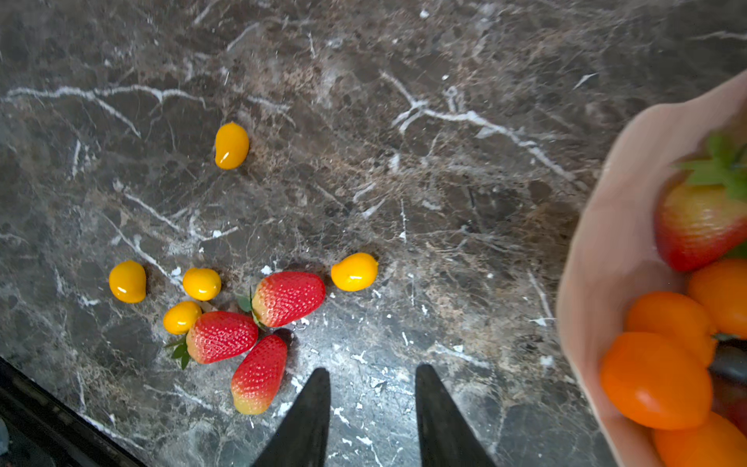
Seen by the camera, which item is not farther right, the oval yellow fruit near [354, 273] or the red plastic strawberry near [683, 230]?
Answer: The oval yellow fruit
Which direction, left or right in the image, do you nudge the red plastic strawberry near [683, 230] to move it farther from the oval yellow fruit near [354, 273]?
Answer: Right
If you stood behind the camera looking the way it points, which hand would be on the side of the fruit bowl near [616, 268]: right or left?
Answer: Right
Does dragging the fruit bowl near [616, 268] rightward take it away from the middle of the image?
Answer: Yes
